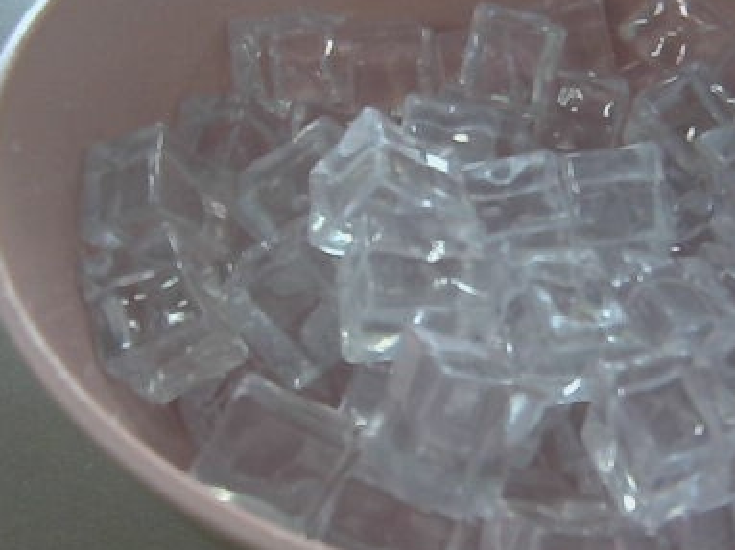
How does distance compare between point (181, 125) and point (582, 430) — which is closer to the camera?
point (582, 430)

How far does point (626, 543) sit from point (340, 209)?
89 millimetres

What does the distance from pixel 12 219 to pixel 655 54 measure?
16.1 cm

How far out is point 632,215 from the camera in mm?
190

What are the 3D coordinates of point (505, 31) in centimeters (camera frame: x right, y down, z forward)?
(3.6, -6.3, 22.7)

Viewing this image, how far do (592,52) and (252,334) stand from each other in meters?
0.122

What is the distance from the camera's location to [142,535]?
8.12 inches

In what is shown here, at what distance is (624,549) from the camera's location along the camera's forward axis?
133 millimetres

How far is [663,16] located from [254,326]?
5.38 inches

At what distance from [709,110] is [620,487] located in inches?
4.50

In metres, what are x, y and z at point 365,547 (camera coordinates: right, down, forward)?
(0.000, 0.043, 0.141)

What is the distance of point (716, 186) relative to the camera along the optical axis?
199 millimetres

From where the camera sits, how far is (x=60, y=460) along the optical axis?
0.221 m

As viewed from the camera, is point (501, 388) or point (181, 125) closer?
point (501, 388)

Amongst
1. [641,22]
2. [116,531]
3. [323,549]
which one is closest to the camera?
[323,549]

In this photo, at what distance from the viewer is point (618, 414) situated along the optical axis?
0.147 metres

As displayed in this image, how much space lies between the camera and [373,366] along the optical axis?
163 millimetres

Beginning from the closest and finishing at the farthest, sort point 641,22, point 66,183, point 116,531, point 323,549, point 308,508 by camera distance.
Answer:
point 323,549 < point 308,508 < point 66,183 < point 116,531 < point 641,22

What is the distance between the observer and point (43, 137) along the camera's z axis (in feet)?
0.579

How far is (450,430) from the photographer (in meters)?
0.144

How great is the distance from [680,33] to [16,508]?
0.657 feet

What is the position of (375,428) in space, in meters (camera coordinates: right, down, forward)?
(0.001, 0.025, 0.146)

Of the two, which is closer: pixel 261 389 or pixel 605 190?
pixel 261 389
